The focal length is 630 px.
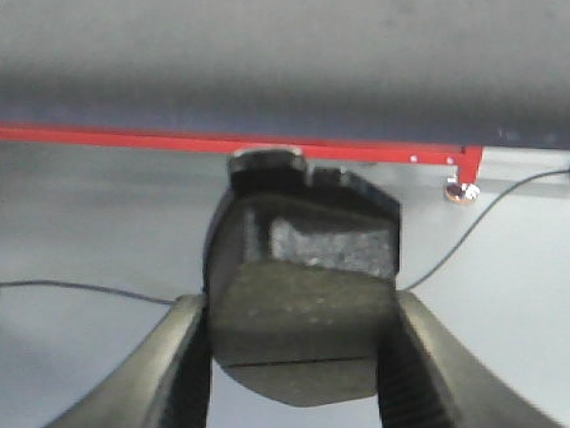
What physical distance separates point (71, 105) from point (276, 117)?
203mm

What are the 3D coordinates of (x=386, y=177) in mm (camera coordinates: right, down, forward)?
(268, -96, 1655)

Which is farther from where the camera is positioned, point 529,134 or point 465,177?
point 465,177

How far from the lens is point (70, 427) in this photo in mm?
76

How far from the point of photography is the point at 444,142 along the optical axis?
616mm

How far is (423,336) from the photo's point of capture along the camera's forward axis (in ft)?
0.32

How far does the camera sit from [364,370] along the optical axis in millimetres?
171

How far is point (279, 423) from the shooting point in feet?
4.13

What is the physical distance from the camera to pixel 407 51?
603 mm

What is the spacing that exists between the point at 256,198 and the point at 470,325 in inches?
53.69

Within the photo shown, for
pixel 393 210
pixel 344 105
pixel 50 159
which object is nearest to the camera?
pixel 393 210

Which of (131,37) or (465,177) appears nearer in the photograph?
(131,37)

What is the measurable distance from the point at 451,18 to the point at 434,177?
1051 mm

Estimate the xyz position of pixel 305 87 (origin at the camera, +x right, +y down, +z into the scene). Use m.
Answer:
(0.020, -0.121, 0.593)

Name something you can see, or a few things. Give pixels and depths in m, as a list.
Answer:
- conveyor [244, 12]: 0.647 m

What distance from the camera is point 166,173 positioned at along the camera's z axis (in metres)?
1.73

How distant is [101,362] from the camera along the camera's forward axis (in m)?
1.36

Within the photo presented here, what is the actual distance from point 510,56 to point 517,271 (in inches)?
38.19
